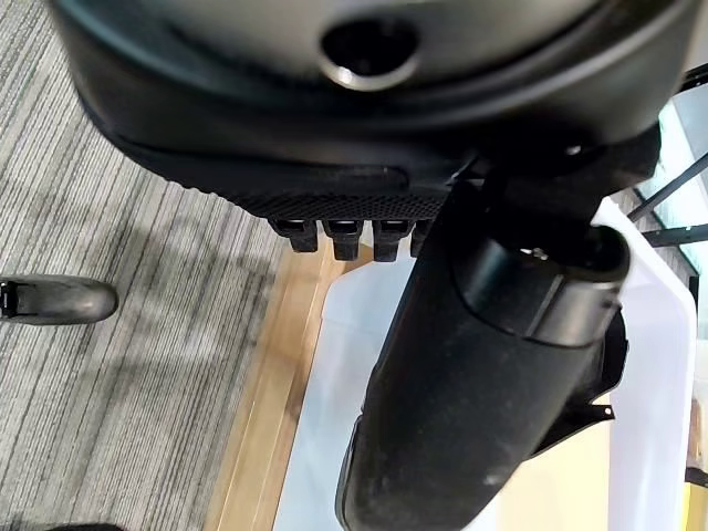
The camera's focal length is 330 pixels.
Estimate depth: the spot at (462, 438).
Answer:
About 0.064 m.
how far away is the spot at (183, 246) from the camera in this shot
Answer:
About 0.513 m.
At what distance from the camera does the spot at (146, 292) appear?
Answer:
About 0.491 m.
Is the spot at (256, 177) or the spot at (83, 19) the nearer one?
Answer:
The spot at (83, 19).
How far off is the spot at (142, 105) from whoever took this picture?
Answer:
About 0.051 m.
Say the depth of the spot at (304, 117).
Answer:
About 0.051 m.
Could you tell me how far apart the spot at (146, 292) and the spot at (142, 105) really are?
Answer:
About 0.529 m.
